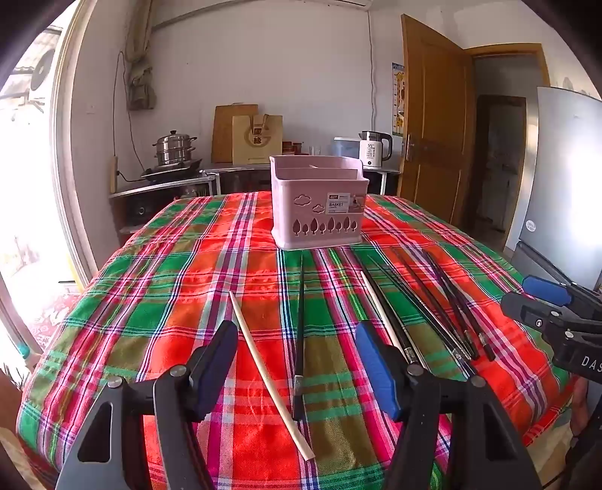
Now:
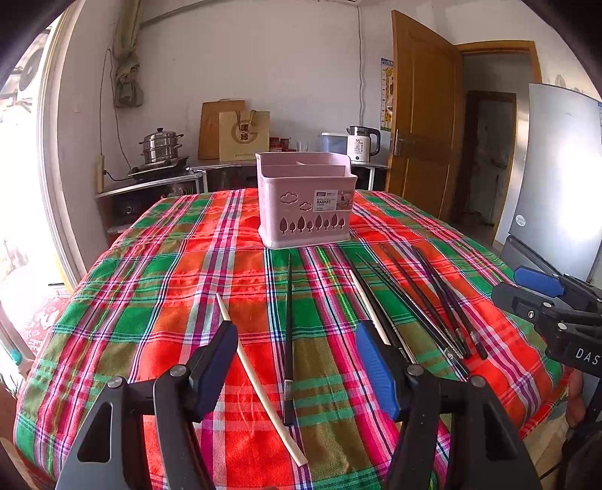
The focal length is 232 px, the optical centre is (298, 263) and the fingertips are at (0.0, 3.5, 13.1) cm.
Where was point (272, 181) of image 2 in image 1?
[286, 183]
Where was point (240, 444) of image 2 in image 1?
[249, 437]
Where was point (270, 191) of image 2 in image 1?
[284, 193]
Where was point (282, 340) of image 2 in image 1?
[293, 337]
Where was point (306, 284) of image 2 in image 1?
[318, 284]
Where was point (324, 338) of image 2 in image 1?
[335, 336]
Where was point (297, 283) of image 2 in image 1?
[309, 283]
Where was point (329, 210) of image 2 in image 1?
[342, 213]
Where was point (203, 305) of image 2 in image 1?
[216, 302]
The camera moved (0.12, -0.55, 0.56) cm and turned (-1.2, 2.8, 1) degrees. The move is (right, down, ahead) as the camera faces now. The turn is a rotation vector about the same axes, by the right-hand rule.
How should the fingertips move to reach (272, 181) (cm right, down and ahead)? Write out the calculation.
Match in image 1: (286, 183)
Lens distortion: small
With the camera's turn undone = (286, 183) rotated by (1.2, -2.8, -1) degrees = (273, 178)
Parallax in y = 178 - 181 = -3 px, too small to triangulate
Depth by eye: about 30.1 cm
Right of the camera: about -3.6 cm
Down from the camera: about -11.2 cm
Offset = (right, down, depth) - fingertips = (-3.6, -11.2, 30.1) - (0.0, 3.5, 13.1) = (-3.6, -14.7, 17.0) cm
Between the fingers? no
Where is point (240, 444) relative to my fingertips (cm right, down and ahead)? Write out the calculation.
Match in image 1: (249, 437)
Lens distortion: too large to triangulate
Depth by eye: about 11.7 cm
Right of the camera: about -3.9 cm
Down from the camera: about 12.1 cm
Offset = (right, down, depth) - fingertips = (-3.9, 12.1, 11.7) - (0.0, 3.5, 13.1) = (-3.9, 8.6, -1.4) cm
Between the fingers? no
